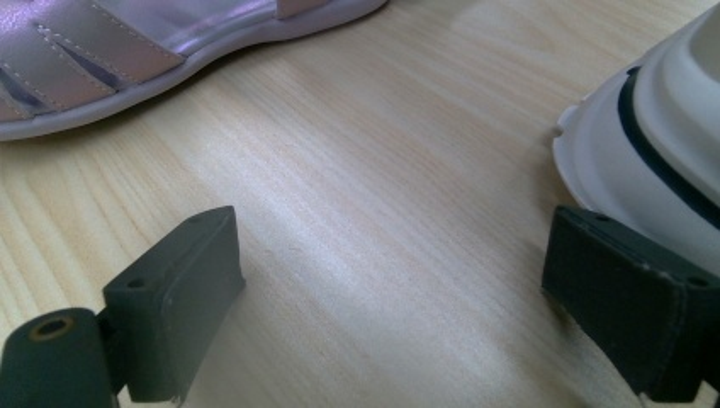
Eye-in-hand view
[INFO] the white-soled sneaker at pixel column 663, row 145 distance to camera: 80 mm
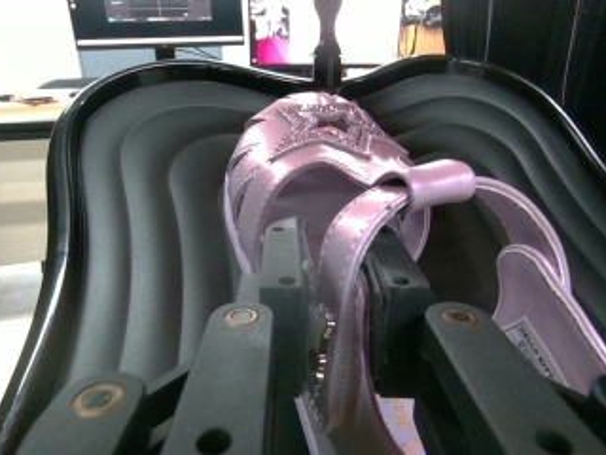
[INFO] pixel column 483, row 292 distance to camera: 171 mm
